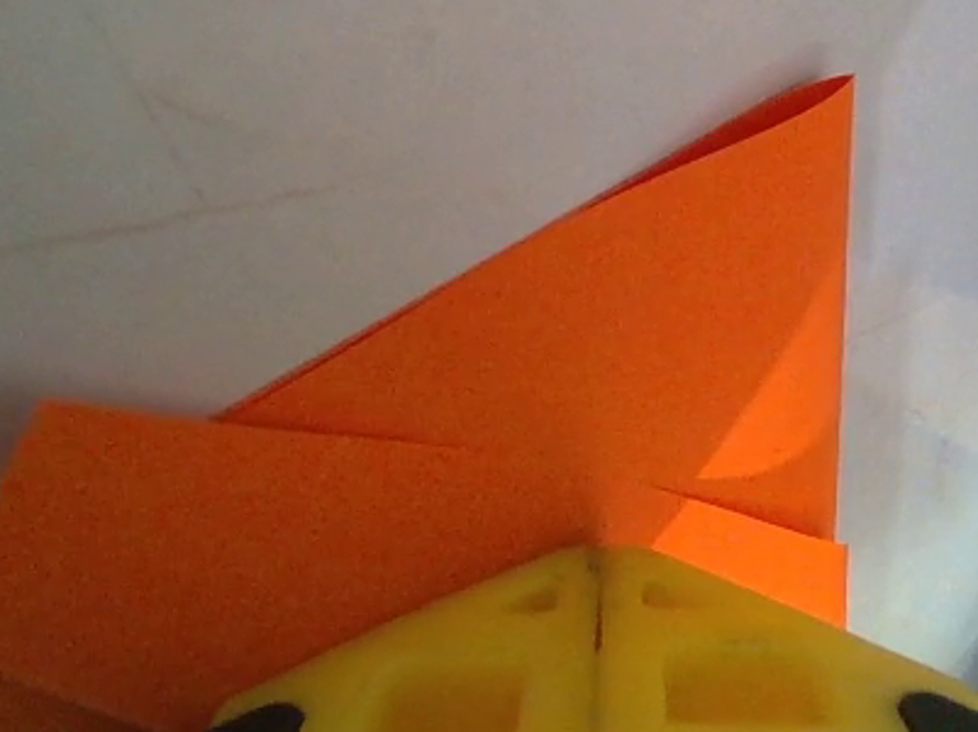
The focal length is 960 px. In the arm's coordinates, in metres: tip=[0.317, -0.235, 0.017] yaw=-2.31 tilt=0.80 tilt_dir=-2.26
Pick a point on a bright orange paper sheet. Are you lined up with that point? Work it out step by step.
Bright orange paper sheet: at (623, 381)
Spot straight below the gripper: (586, 587)
Gap right in the picture: about 0.004 m
Gap up in the picture: about 0.022 m
Picture right, in the arm's axes = (cos(yaw), sin(yaw)) = (cos(-2.31), sin(-2.31)) = (-0.674, -0.739)
Picture up, in the arm's axes = (-sin(yaw), cos(yaw)) = (0.739, -0.674)
Move = gap right * picture right + gap up * picture up = 0.004 * (-0.674, -0.739) + 0.022 * (0.739, -0.674) = (0.014, -0.018) m
New position = tip + move = (0.317, -0.235) + (0.014, -0.018) = (0.331, -0.253) m
Distance to move = sqrt(0.014^2 + (-0.018)^2) = 0.023 m
Lined up (within 0.02 m)? 0.023 >= 0.02, so no
